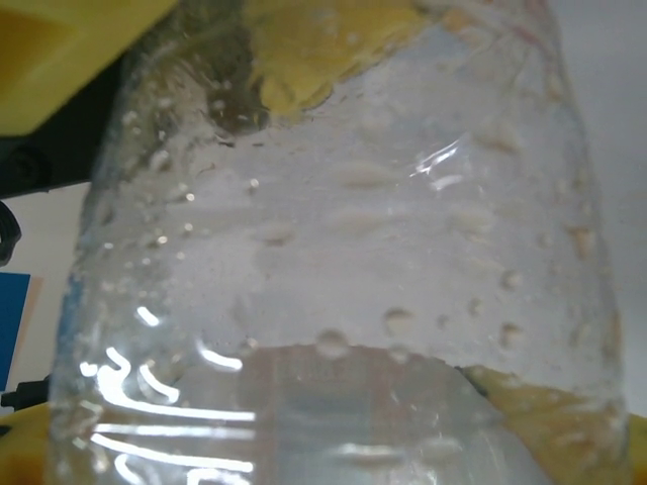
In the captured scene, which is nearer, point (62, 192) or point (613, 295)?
point (613, 295)

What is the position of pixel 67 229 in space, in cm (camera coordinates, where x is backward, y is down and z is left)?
(-54.9, -1.8, 35.5)

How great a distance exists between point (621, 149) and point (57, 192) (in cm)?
59.8

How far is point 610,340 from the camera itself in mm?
150

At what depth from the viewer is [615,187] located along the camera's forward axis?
0.155 meters

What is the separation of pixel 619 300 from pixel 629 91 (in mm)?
83

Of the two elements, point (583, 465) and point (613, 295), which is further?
point (613, 295)

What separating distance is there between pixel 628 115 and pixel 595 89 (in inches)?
0.72

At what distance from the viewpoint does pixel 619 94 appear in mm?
159

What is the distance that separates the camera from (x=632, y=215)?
0.150 metres

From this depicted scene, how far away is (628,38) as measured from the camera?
15.9 centimetres

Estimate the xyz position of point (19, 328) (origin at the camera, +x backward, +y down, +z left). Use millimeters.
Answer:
(-565, 124, 434)

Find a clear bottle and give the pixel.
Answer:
(334, 253)

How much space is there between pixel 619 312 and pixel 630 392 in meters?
0.028

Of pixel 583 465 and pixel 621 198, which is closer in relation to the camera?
pixel 583 465

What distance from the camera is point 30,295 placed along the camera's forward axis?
55.8 cm

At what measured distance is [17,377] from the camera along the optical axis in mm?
588

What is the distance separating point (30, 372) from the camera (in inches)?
23.56
